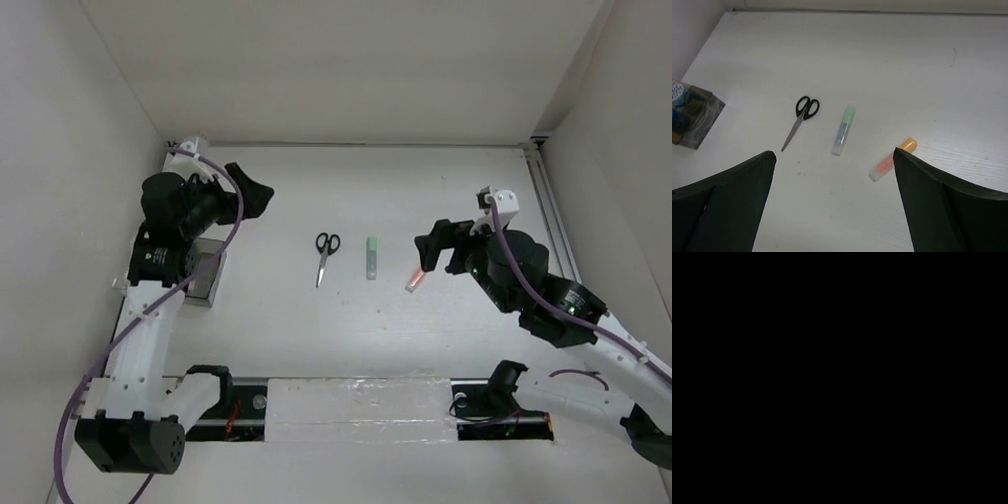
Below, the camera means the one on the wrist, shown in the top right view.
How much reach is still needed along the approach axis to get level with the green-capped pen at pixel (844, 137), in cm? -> approximately 21.1 centimeters
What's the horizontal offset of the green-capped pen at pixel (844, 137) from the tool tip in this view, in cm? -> right: 1.3 centimeters
